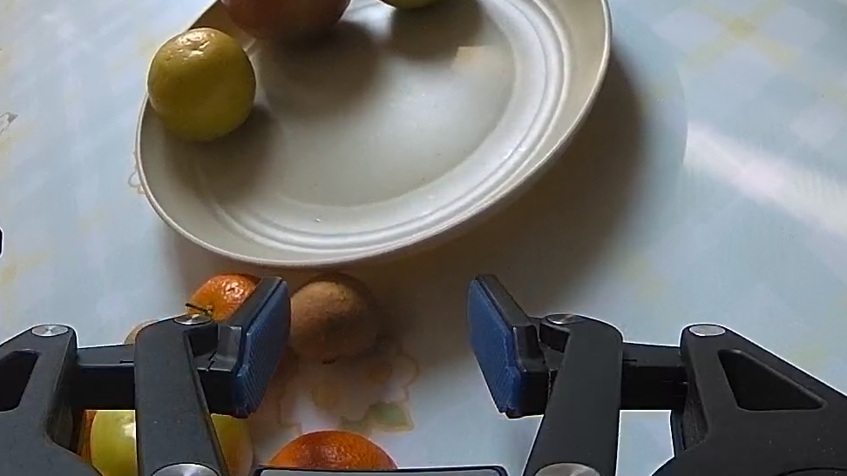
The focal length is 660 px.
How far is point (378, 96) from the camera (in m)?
0.267
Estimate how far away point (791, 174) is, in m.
0.186
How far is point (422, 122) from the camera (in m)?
0.250
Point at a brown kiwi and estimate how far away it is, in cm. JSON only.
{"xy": [335, 318], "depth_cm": 18.5}
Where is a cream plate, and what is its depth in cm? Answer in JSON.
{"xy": [452, 139], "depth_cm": 24.0}
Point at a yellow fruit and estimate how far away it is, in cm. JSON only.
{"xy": [117, 444], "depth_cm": 14.4}
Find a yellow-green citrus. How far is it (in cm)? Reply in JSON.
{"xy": [201, 83], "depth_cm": 25.1}
